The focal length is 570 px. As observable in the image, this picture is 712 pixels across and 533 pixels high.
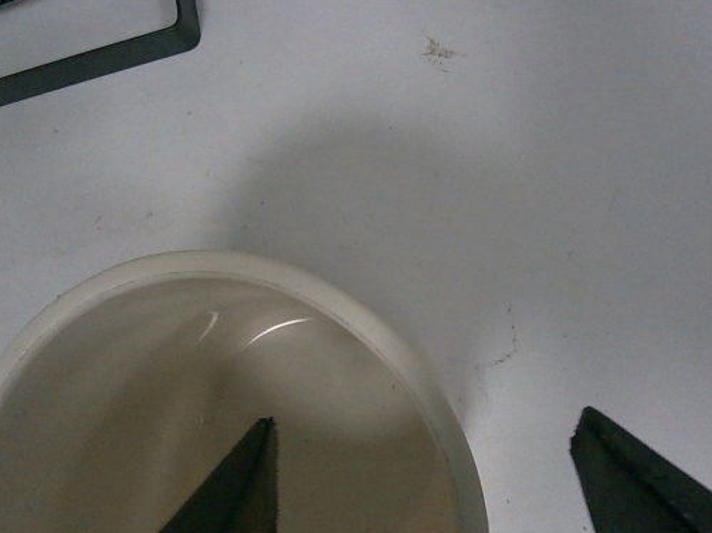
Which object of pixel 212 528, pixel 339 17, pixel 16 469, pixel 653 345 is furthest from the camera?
pixel 339 17

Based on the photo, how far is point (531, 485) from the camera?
16.1 centimetres

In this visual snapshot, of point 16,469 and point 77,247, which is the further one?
point 77,247

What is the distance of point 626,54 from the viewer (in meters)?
0.169

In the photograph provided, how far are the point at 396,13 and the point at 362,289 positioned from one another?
0.289 feet

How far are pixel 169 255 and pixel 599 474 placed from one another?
0.267 ft

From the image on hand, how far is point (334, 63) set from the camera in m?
0.184

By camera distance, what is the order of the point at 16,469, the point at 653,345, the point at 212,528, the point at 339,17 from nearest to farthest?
1. the point at 212,528
2. the point at 16,469
3. the point at 653,345
4. the point at 339,17

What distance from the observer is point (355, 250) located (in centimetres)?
17.6

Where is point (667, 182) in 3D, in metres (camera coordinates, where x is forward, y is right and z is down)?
(0.163, 0.090, -0.024)

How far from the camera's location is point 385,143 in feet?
0.585

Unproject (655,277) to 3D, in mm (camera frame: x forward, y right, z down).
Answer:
(161, 86, 3)

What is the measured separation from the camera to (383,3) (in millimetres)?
183

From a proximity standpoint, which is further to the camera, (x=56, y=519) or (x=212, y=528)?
(x=56, y=519)

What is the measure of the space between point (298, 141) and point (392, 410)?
8.9 centimetres

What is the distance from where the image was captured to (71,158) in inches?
7.73

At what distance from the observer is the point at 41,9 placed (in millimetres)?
196

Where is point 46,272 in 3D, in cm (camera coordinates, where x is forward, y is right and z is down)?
(19.3, -10.7, 0.2)

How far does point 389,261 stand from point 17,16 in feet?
0.507

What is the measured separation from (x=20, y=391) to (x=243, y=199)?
3.74 inches

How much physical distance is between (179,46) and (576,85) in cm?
12.8

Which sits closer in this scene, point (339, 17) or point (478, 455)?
point (478, 455)

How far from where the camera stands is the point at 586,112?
169 mm
